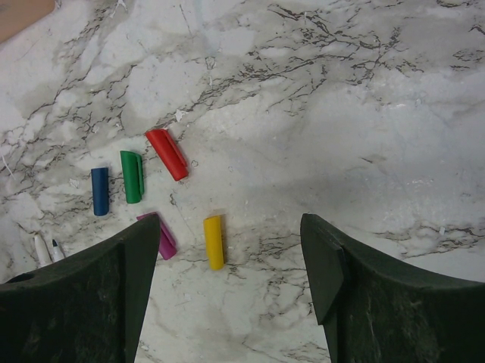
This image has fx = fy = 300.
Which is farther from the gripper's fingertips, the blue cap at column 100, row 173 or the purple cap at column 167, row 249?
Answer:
blue cap
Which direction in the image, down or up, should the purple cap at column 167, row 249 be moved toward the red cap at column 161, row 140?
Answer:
up
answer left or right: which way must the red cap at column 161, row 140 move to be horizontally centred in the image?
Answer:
right
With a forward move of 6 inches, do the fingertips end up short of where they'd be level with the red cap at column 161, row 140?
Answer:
no
